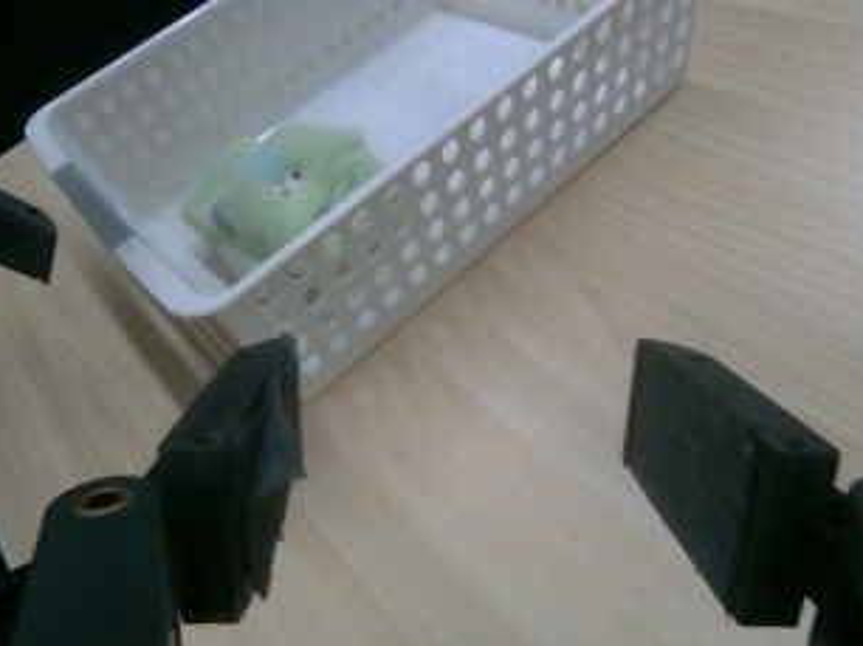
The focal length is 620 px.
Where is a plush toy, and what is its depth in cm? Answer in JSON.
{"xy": [283, 176], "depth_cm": 28.6}
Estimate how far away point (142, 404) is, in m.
0.296
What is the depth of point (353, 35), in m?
0.403
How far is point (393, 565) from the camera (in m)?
0.222
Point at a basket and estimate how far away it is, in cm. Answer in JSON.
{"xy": [455, 80], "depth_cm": 37.9}
